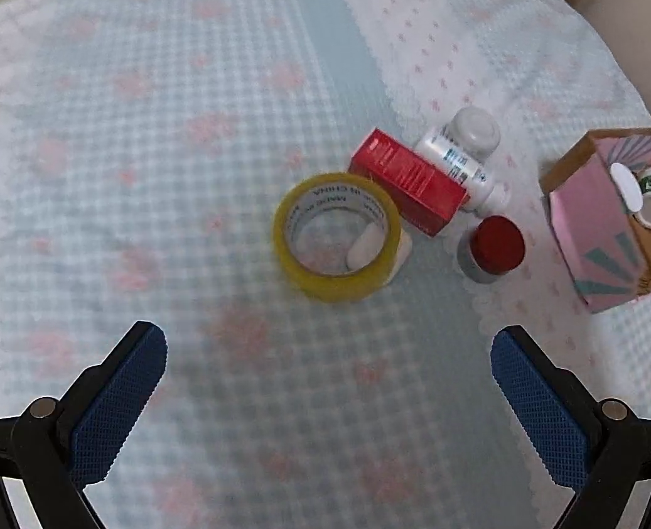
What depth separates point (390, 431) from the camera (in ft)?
0.906

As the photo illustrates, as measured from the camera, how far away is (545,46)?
1.681ft

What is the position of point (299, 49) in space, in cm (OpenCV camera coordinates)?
(-3.2, -25.4, 40.7)

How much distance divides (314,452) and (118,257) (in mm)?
217

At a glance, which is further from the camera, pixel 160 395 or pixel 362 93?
pixel 362 93

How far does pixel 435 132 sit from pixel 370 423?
0.864 feet

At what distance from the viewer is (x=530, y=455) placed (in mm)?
281

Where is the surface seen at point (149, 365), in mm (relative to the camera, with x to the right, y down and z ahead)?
(-50, 30, 101)

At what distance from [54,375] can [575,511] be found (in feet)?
1.061

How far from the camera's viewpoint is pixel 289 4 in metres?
0.439

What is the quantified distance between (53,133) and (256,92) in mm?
226

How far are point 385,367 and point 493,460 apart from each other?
0.131 metres

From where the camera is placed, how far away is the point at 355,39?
1.413 feet

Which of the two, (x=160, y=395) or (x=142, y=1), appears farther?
(x=142, y=1)

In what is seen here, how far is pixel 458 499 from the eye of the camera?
0.855 feet

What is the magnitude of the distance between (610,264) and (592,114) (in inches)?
12.48

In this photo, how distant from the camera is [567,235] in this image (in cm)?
35.3

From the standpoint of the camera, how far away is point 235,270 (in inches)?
11.87

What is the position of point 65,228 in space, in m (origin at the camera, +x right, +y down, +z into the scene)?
(-0.229, -0.026, 0.283)

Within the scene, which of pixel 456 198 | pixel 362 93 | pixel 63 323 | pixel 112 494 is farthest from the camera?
pixel 362 93

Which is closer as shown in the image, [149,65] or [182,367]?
[182,367]

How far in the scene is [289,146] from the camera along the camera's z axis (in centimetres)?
35.3

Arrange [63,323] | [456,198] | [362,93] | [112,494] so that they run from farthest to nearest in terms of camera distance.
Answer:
[362,93]
[456,198]
[63,323]
[112,494]
